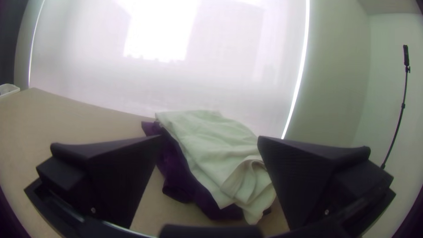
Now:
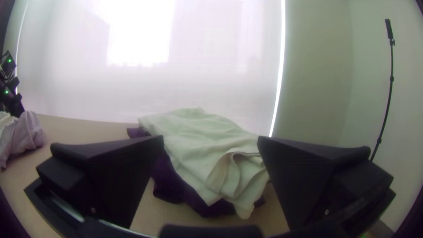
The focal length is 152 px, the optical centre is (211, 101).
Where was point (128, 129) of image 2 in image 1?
[142, 123]
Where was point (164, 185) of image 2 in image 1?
[175, 184]
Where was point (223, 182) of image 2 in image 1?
[238, 188]
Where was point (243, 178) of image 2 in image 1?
[257, 186]
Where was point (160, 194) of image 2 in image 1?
[170, 192]
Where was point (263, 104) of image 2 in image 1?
[276, 113]
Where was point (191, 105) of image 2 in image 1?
[206, 106]
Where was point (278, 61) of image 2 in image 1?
[296, 72]
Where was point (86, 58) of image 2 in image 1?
[106, 46]
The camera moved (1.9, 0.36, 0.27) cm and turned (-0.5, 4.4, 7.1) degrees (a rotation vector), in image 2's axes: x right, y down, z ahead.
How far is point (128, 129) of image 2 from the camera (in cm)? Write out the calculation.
Same point in image 1: (142, 123)
Lens distortion: too large to triangulate
Depth ≈ 35.9 cm
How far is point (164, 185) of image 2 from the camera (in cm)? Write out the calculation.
Same point in image 1: (175, 184)
Lens distortion: too large to triangulate
Depth ≈ 20.5 cm
